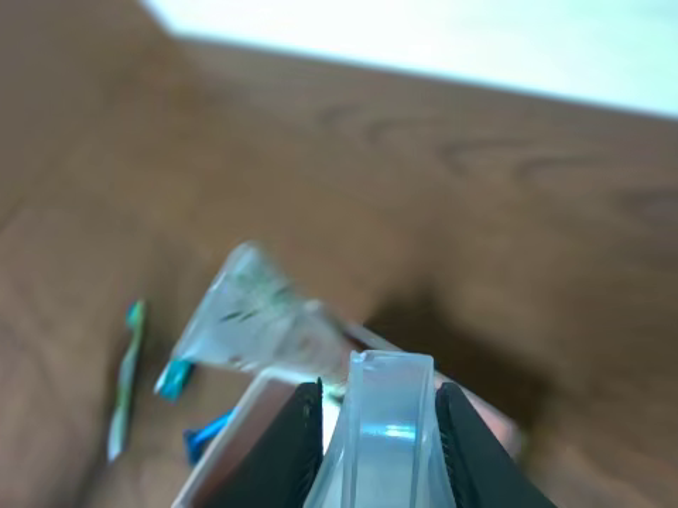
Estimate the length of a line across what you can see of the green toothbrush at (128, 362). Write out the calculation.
Actual size ~ 18.9 cm
Opposite edges: (115, 458), (138, 300)
Size in pixels = sqrt((138 - 115)**2 + (458 - 300)**2) = 160 px
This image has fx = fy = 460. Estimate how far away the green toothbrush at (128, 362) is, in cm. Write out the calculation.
Depth = focal length * actual size / size in pixels = 460 * 18.9 / 160 = 54.3 cm
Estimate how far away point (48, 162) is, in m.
0.858
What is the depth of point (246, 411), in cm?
37.7
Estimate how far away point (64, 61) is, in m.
0.814
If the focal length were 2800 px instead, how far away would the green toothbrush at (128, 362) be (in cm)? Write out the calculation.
Depth = focal length * actual size / size in pixels = 2800 * 18.9 / 160 = 330.7 cm
